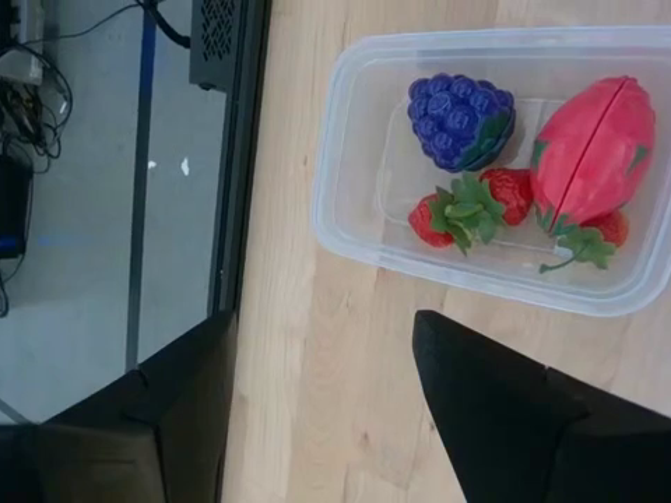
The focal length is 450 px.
Would you be wrong to say the blue-purple berry is in neither the centre nor the left of the picture?
no

Which side of the large red fruit seen at 594,147 is the midpoint between the large red fruit seen at 594,147 and the blue-purple berry, left or right?
left

